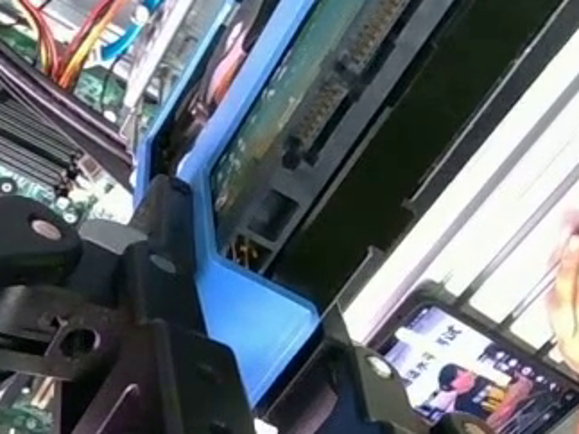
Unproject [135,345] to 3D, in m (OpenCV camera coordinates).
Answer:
(-0.021, 0.018, 0.095)

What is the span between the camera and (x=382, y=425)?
104 mm

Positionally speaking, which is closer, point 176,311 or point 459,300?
point 176,311

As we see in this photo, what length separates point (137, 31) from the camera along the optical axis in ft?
1.01

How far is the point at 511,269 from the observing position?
483mm

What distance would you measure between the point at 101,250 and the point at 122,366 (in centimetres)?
2.5

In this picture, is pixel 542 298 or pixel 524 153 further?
pixel 542 298

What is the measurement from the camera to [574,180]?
461mm

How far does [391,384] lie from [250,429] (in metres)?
0.05

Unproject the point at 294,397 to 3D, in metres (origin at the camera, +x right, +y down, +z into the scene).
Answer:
(0.001, 0.033, 0.130)

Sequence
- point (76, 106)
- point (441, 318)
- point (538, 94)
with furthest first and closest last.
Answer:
1. point (441, 318)
2. point (538, 94)
3. point (76, 106)

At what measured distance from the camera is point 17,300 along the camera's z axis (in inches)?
3.84

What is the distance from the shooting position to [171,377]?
0.08m

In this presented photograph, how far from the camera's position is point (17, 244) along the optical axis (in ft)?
0.32

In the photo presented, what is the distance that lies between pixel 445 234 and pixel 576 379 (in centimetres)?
16.2

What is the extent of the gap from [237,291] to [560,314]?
40.1 centimetres

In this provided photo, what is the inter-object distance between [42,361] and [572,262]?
0.43 metres

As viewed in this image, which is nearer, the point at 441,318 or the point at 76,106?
the point at 76,106

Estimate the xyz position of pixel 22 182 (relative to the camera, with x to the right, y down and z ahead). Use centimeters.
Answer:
(-14.8, -2.0, 38.3)

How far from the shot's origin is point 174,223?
134mm

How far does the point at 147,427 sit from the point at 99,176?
320 millimetres

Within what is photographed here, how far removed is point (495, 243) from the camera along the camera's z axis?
47.2 centimetres

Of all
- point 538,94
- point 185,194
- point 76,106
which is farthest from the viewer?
point 538,94
